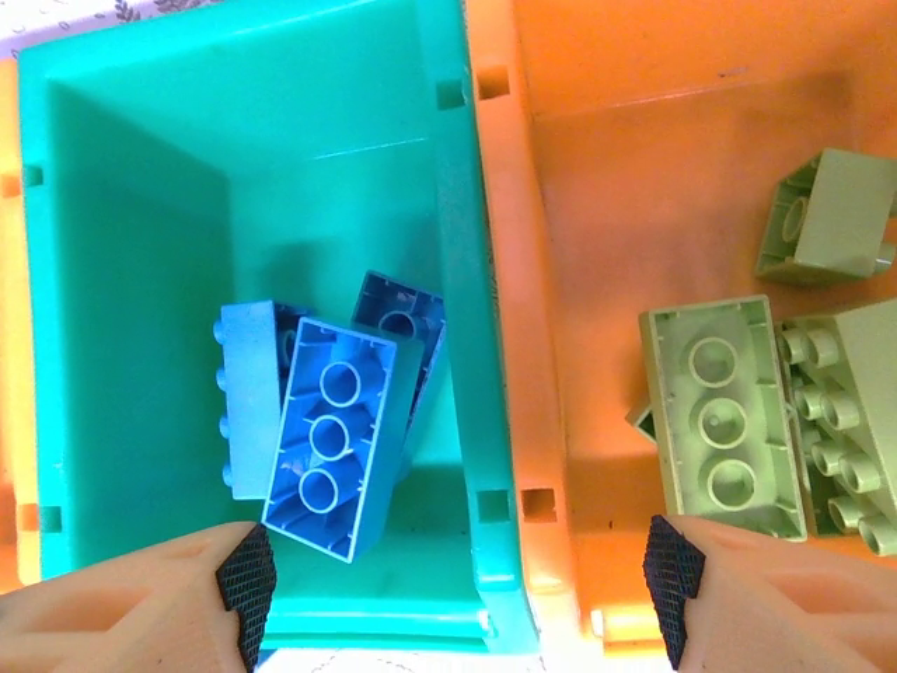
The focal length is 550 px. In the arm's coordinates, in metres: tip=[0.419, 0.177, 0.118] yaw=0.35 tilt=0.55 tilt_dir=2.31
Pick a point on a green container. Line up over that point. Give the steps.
Green container: pixel (126, 281)
Spot straight below the gripper: (482, 513)
Gap right in the image ≈ -0.105 m
Gap up in the image ≈ 0.057 m
Image right, in the arm's axes = (cos(yaw), sin(yaw)) = (cos(0.35), sin(0.35)) = (0.939, 0.343)
Image up, in the arm's axes = (-sin(yaw), cos(yaw)) = (-0.343, 0.939)
Move = gap right * image right + gap up * image up = -0.105 * (0.939, 0.343) + 0.057 * (-0.343, 0.939) = (-0.118, 0.018) m
Target = tip + move = (0.419, 0.177) + (-0.118, 0.018) = (0.301, 0.195) m
Length of the move = sqrt((-0.118)^2 + 0.018^2) = 0.119 m
Lined up before the move (within 0.02 m)? 0.119 >= 0.02, so no
